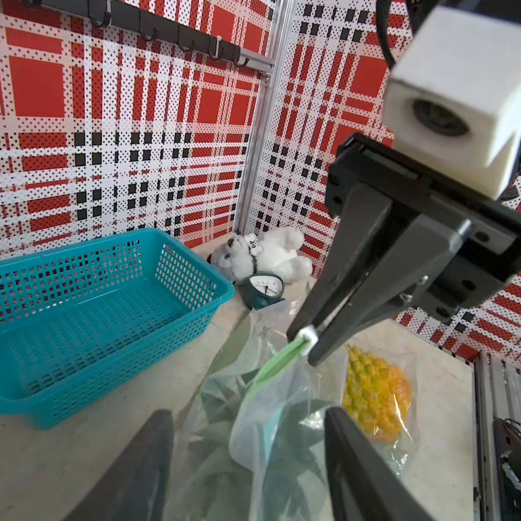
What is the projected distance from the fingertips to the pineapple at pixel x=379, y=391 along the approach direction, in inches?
Projected onto the approach axis, the distance from the fingertips to the pineapple at pixel x=379, y=391 comes to 9.0 inches.

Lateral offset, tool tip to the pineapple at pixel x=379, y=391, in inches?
Lining my fingers up with the pineapple at pixel x=379, y=391 takes a sideways move of 7.4 inches to the right.

